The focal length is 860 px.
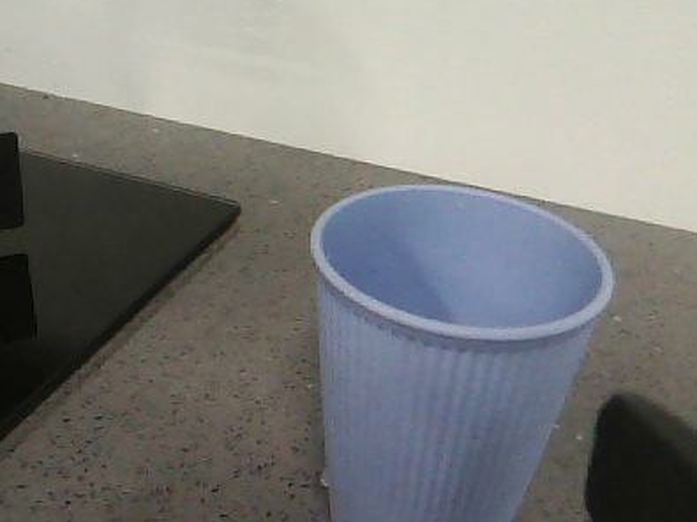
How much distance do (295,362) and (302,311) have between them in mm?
41

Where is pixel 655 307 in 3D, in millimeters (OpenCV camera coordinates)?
(150, 22, 435)

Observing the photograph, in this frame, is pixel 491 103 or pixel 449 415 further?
pixel 491 103

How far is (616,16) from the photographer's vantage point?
47.8 centimetres

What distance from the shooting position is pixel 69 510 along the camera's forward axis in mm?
291

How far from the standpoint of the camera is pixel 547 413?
0.759ft

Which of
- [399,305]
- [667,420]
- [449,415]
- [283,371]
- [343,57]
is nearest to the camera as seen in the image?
[667,420]

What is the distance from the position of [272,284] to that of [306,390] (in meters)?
0.08

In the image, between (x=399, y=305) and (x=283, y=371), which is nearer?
(x=399, y=305)

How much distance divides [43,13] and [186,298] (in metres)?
0.29

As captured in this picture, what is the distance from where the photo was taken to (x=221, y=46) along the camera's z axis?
555 mm

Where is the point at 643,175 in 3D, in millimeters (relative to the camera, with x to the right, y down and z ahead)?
(172, -50, 515)

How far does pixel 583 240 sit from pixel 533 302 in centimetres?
2.9

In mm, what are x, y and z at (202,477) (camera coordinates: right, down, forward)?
(-52, 77, 309)

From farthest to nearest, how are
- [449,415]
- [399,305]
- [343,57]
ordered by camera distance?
1. [343,57]
2. [399,305]
3. [449,415]

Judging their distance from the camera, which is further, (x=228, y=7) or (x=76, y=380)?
(x=228, y=7)

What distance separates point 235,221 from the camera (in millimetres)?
475

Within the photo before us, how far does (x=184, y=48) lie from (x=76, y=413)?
30.6 centimetres

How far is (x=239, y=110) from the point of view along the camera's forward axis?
1.880 feet

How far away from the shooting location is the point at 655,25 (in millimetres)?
474

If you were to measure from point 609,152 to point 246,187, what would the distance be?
0.703 feet

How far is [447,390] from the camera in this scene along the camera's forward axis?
0.22 m

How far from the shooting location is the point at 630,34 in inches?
18.89
